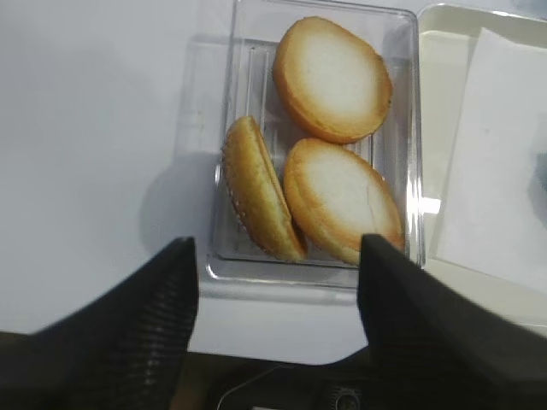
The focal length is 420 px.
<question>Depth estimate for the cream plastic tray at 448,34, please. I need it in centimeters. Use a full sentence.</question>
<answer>The camera is separated from the cream plastic tray at 448,34 by 36.3 cm.</answer>
